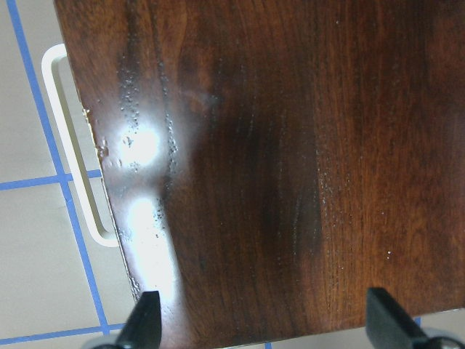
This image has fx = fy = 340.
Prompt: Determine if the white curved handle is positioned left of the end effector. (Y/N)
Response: Y

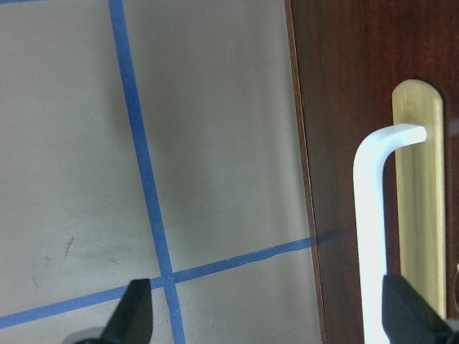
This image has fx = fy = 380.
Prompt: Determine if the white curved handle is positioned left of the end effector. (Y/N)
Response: N

